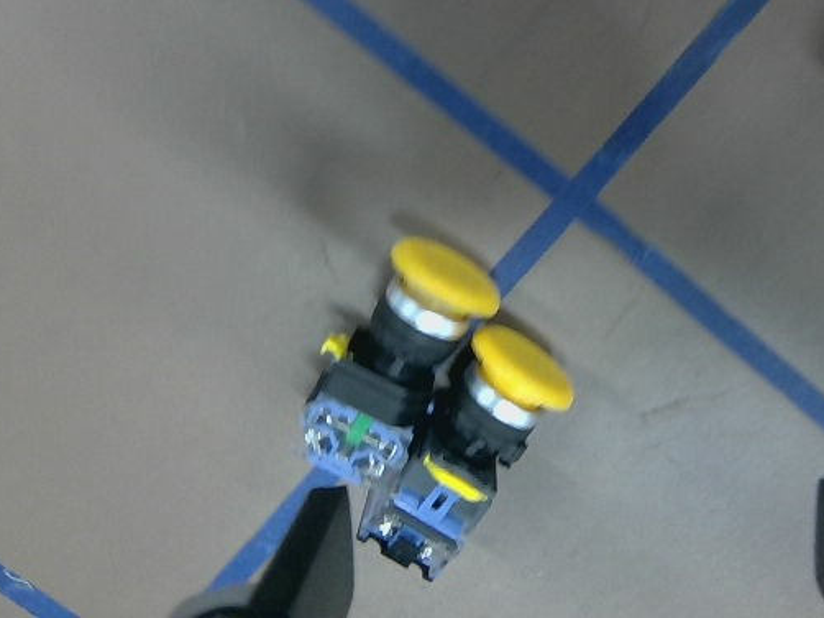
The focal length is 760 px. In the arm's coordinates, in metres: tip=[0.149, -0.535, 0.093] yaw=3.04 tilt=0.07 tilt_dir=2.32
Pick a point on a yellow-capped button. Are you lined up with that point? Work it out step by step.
Yellow-capped button: pixel (516, 367)
Going straight down, the gripper lands at: (543, 359)
Error right in the image ≈ -0.009 m
Error up in the image ≈ 0.001 m
Image right, in the arm's axes = (cos(yaw), sin(yaw)) = (cos(3.04), sin(3.04)) = (-0.995, 0.101)
Image up, in the arm's axes = (-sin(yaw), cos(yaw)) = (-0.101, -0.995)
Move = error right × image right + error up × image up = -0.009 × (-0.995, 0.101) + 0.001 × (-0.101, -0.995) = (0.009, -0.002) m
New position = tip + move = (0.149, -0.535) + (0.009, -0.002) = (0.158, -0.537) m
Length of the move = √(0.009² + (-0.002)²) = 0.009 m
Lined up (within 0.02 m)? 0.009 < 0.02, so yes
